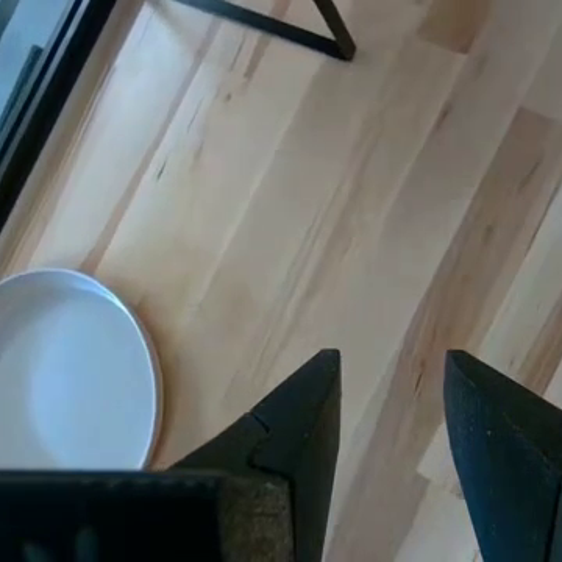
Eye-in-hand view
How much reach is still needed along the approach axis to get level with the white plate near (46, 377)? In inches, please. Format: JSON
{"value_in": 8.9}
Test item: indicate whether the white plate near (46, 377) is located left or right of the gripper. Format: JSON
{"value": "left"}
